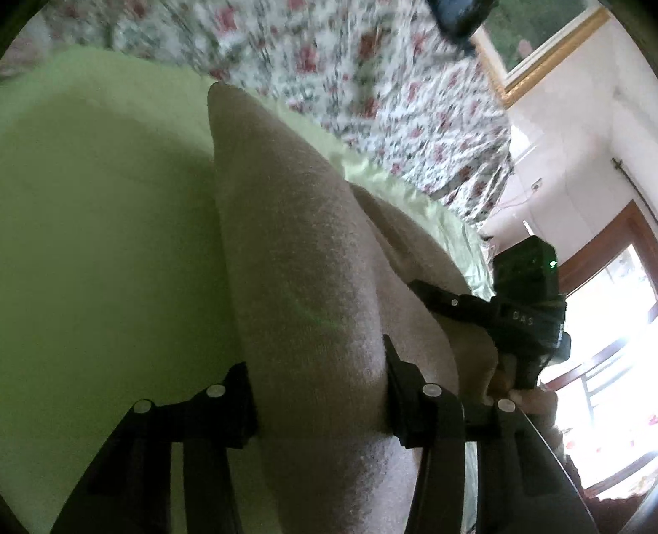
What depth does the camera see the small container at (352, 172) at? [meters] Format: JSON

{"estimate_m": null}

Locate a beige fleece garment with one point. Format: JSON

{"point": [304, 261]}

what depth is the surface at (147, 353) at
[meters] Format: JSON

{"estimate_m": 0.119}

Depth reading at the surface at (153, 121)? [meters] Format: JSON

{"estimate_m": 0.190}

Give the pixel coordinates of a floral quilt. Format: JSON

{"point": [363, 71]}

